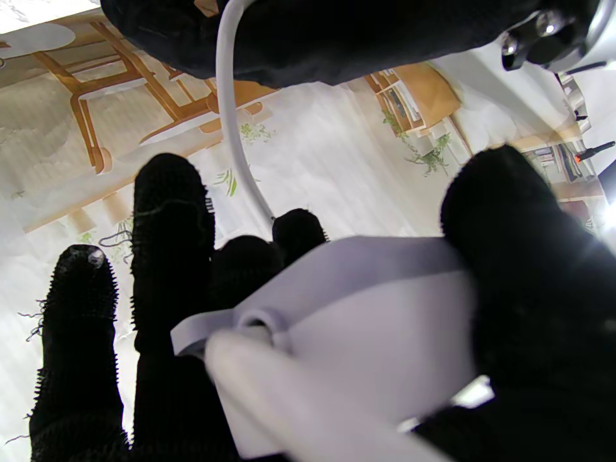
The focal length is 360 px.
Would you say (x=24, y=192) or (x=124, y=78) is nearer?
(x=24, y=192)

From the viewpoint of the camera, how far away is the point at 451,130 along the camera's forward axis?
3.259ft

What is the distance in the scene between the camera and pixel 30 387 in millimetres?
456

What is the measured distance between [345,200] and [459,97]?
1.762 ft

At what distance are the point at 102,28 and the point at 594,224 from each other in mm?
1501

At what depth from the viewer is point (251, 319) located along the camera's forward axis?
7.6cm

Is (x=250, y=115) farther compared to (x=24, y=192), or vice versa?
(x=250, y=115)

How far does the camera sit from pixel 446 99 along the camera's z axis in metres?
1.00

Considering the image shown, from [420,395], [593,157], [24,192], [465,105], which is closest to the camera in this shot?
[420,395]

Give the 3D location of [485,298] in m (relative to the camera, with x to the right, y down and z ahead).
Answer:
(0.030, 0.012, 0.065)

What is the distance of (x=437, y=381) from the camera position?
0.212 feet

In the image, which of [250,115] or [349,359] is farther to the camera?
[250,115]

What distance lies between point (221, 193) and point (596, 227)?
125.5cm

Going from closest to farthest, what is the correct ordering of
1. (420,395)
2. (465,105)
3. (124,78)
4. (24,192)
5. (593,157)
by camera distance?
(420,395) < (24,192) < (124,78) < (465,105) < (593,157)

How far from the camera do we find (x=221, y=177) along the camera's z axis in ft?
2.11

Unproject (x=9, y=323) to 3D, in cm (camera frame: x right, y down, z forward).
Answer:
(-43.3, 13.5, 46.0)

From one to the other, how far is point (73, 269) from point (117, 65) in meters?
0.68

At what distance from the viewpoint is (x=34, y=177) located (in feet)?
1.70

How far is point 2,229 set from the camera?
482 mm

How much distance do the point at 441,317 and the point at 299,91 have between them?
78.0cm

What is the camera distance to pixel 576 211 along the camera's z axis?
1228mm

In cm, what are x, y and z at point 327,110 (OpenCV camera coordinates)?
(3.9, -26.5, 79.6)

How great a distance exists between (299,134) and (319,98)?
11.3 centimetres
